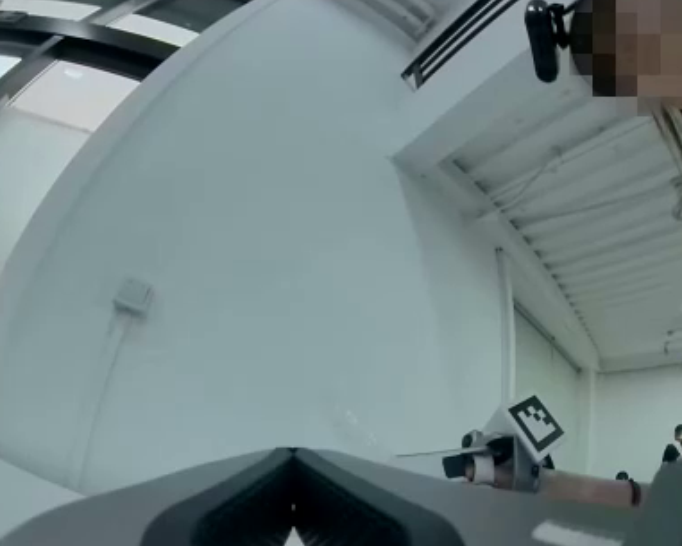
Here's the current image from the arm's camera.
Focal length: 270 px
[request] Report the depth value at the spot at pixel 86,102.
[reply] Around 991 millimeters.
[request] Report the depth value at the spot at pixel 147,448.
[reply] Around 467 millimeters.
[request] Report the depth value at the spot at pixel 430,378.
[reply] Around 1111 millimeters.
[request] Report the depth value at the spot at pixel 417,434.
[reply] Around 972 millimeters.
